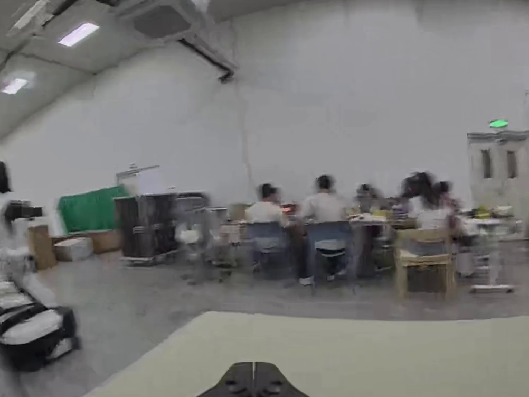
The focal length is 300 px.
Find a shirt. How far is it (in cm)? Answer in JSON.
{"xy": [323, 205], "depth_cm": 311.0}
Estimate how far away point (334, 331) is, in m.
1.23
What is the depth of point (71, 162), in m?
8.54
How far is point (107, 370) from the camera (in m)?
1.86
